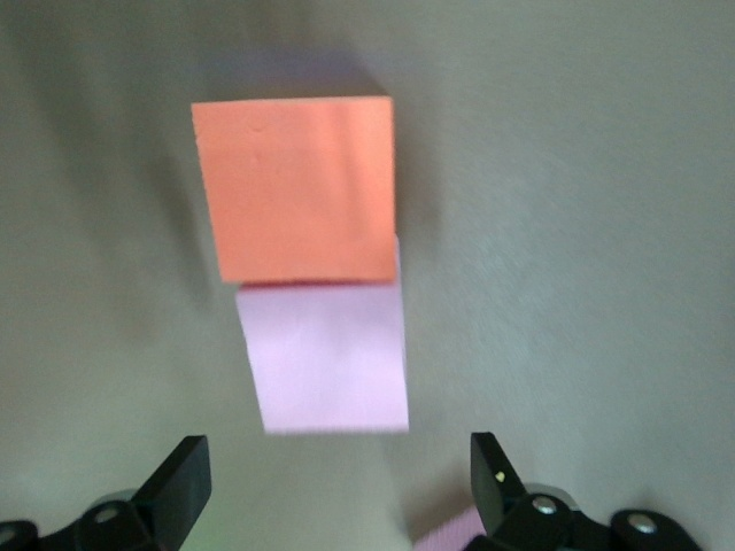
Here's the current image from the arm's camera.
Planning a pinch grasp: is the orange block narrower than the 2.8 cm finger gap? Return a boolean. false
